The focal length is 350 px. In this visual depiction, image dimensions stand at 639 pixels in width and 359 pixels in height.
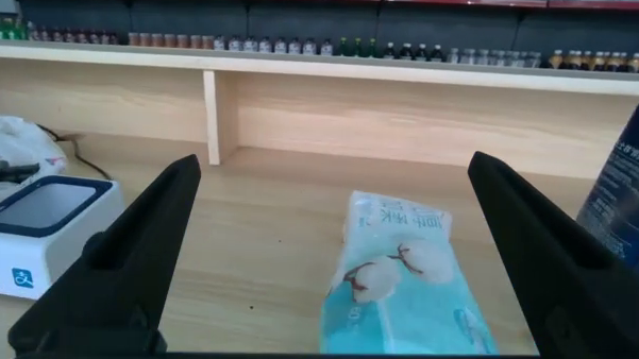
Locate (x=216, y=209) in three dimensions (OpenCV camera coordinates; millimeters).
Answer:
(-144, 43, 483)

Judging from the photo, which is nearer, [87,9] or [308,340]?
[308,340]

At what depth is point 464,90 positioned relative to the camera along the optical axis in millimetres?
583

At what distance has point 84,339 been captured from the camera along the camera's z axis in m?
0.060

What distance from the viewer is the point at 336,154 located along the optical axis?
65.0 centimetres

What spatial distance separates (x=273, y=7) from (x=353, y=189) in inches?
75.32

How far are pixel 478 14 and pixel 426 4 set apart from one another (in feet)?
0.985

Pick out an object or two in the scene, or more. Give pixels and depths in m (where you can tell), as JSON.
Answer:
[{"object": "blue box", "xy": [622, 205], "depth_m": 0.223}, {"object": "shopping bag", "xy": [11, 137], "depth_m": 0.477}, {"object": "wooden counter", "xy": [259, 233], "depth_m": 0.443}, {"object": "white scanner", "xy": [41, 227]}, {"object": "teal-and-white tissue pack", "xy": [404, 275], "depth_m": 0.253}]

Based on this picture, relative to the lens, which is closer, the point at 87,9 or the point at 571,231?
the point at 571,231

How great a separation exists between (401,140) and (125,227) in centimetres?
58.2

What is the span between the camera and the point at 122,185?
1.684 ft

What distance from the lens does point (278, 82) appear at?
61.8 centimetres

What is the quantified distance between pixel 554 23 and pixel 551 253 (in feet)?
7.738

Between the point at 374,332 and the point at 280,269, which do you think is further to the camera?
the point at 280,269

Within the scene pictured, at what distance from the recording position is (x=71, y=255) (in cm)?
30.1

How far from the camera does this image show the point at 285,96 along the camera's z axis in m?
0.628

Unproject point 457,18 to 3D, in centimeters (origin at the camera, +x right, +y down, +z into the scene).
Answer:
(78.2, -91.3, 197.5)

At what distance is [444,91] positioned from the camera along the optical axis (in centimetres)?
58.6
